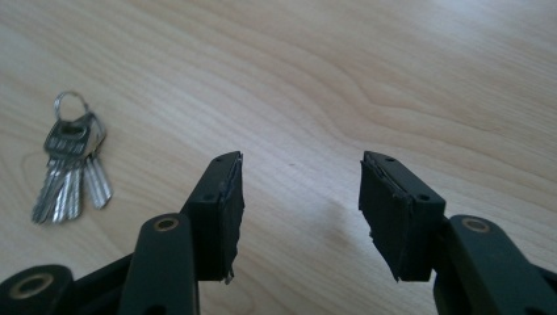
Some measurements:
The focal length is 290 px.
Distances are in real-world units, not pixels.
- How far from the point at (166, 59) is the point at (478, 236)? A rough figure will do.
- 0.17 m
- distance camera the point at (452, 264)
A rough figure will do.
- 0.06 m
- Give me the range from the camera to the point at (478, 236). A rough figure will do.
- 0.06 m
